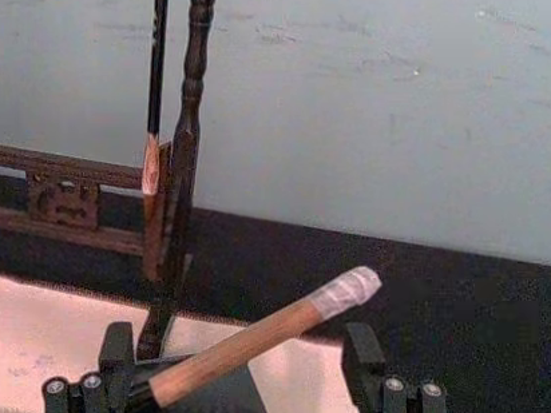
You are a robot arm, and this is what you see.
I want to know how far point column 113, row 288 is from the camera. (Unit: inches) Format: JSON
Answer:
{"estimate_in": 14.7}
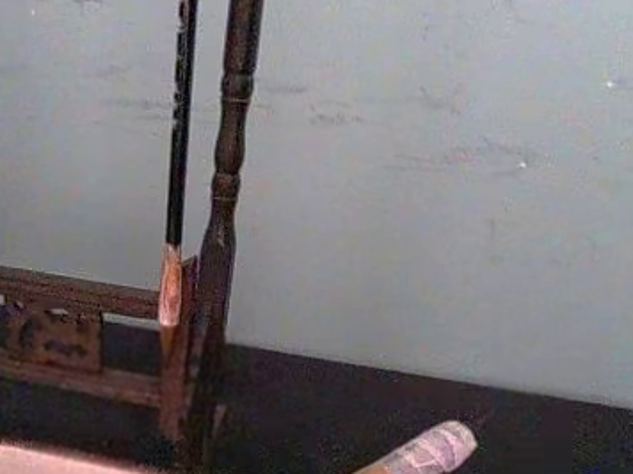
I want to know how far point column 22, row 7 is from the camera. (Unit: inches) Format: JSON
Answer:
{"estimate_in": 17.4}
